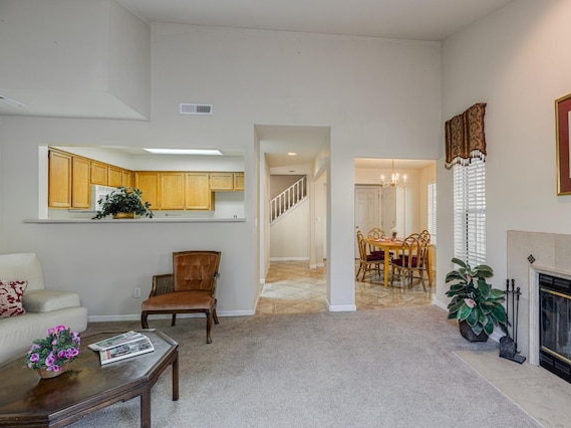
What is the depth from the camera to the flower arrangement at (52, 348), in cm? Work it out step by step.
Edge pixels: (29, 368), (77, 332)
Real size parallel to the image plane: about 34.2 cm
Size in pixels = sqrt((77 - 29)^2 + (368 - 332)^2) = 60 px
Focal length: about 300 px
Distance = focal length * real size / size in pixels = 300 * 34.2 / 60 = 171.0 cm
